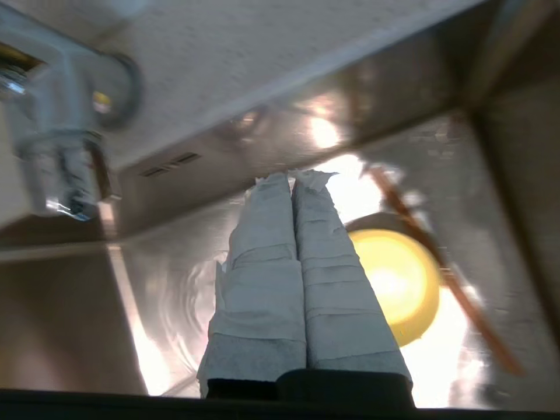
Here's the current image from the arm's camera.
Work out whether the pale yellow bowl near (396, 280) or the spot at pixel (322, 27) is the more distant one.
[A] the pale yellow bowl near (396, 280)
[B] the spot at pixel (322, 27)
[A]
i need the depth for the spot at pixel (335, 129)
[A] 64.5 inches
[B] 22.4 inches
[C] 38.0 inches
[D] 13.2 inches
[D]
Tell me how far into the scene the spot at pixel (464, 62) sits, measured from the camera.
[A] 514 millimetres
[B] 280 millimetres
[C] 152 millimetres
[B]
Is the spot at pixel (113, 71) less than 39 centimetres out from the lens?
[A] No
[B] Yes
[B]
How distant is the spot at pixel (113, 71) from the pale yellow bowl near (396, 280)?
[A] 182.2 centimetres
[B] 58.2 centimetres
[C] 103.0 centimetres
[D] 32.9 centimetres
[D]
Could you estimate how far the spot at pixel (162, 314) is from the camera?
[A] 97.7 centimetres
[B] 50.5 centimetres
[B]
